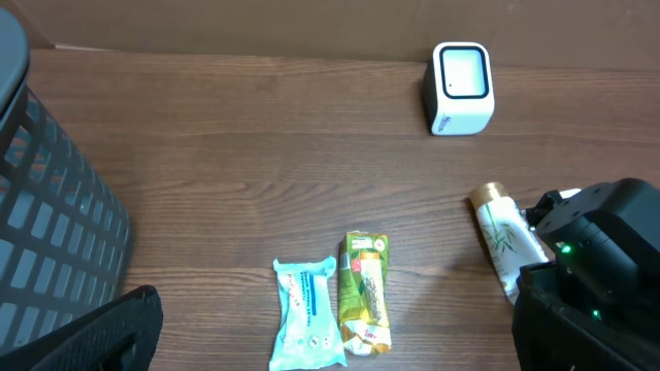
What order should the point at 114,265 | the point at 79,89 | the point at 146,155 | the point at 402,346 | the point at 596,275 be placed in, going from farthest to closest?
1. the point at 79,89
2. the point at 146,155
3. the point at 402,346
4. the point at 114,265
5. the point at 596,275

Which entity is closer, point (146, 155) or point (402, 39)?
point (146, 155)

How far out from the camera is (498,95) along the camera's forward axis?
0.58m

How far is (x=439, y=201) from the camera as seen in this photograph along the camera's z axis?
485 mm

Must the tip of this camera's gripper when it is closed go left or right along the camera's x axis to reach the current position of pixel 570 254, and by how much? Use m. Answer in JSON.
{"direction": "right", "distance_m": 0.163}

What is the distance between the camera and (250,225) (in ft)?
1.48

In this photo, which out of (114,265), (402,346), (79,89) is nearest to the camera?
(114,265)

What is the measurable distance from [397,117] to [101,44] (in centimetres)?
53.5

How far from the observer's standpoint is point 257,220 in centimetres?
45.4

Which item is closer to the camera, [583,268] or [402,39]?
[583,268]

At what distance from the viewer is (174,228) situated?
44.1 cm

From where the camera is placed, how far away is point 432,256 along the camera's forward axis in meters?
0.45

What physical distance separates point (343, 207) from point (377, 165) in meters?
0.09

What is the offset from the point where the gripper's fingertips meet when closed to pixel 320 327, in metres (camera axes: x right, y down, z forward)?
(-0.012, 0.123, 0.278)

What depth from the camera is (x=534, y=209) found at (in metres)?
0.34

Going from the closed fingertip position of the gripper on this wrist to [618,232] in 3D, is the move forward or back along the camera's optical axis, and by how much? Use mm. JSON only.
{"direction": "forward", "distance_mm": 107}

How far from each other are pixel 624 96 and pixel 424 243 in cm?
49.3

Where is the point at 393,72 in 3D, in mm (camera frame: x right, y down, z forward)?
(108, -200, 589)

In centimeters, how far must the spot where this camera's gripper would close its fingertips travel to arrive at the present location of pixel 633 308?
24.0

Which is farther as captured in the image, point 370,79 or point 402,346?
point 370,79

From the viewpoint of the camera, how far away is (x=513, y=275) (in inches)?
16.43

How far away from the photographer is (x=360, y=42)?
580 millimetres

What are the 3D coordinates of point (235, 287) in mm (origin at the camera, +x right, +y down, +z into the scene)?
(-119, 125, 414)

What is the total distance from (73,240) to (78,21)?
0.46 metres

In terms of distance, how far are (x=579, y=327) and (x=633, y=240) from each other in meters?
0.18

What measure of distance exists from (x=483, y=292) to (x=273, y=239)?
28.1 centimetres

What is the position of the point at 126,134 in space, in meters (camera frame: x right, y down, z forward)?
(-0.308, -0.078, 0.498)
